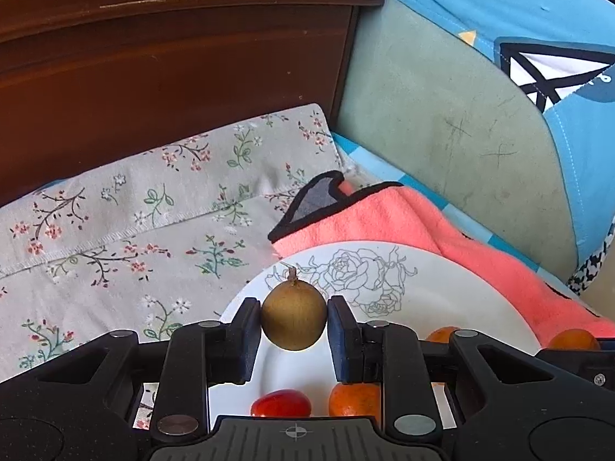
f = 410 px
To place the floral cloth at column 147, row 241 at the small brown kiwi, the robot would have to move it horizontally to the right in the image.
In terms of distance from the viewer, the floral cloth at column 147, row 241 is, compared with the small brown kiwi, farther.
